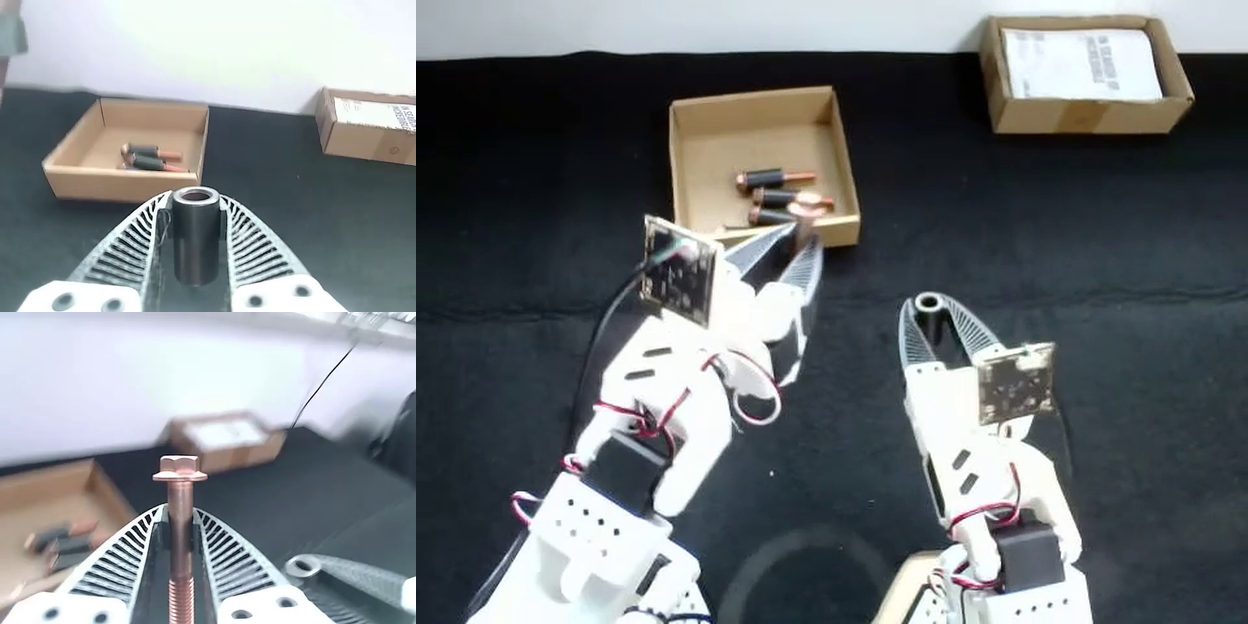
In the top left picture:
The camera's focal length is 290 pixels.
**Question:** Who is nearer to the camera, point (x=232, y=220) or point (x=292, y=40)?
**Answer:** point (x=232, y=220)

**Question:** Does point (x=21, y=175) lie farther from the camera than the dark sleeve @ (x=195, y=235)?
**Answer:** yes

**Question:** Tell me the distance from the camera to point (x=99, y=150). Give it in meters.
**Answer:** around 0.384 m

